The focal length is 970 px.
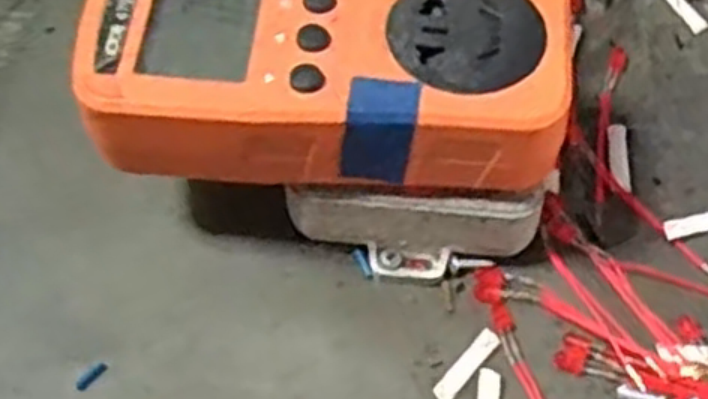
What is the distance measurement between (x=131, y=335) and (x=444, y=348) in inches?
3.64

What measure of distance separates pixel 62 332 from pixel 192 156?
72mm

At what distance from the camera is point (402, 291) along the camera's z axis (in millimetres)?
293

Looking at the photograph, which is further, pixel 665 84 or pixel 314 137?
pixel 665 84

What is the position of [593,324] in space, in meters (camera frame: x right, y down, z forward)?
(0.070, 0.037, 0.278)

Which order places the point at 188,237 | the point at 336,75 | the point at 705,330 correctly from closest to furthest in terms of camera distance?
the point at 336,75 < the point at 705,330 < the point at 188,237

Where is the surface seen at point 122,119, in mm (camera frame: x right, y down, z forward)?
(-59, -20, 256)

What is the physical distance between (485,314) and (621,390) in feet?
0.149

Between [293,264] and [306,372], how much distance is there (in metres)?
0.036

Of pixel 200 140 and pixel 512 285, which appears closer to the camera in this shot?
pixel 200 140

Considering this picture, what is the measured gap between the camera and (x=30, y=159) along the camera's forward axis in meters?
0.331

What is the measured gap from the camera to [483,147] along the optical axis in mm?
254

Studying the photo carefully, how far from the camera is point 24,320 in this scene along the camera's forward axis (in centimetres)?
29.6

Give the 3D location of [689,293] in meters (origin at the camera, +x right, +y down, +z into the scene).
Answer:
(0.103, 0.029, 0.289)

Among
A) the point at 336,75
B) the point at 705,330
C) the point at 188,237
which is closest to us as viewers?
the point at 336,75

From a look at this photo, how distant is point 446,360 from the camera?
10.96 inches

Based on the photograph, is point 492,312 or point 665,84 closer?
point 492,312

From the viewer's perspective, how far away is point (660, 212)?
0.306 m

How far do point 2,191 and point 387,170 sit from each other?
0.136 metres

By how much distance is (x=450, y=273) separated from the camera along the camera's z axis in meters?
0.296

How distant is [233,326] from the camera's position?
292mm

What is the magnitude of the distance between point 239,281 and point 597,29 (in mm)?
162

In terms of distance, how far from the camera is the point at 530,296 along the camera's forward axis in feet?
0.945
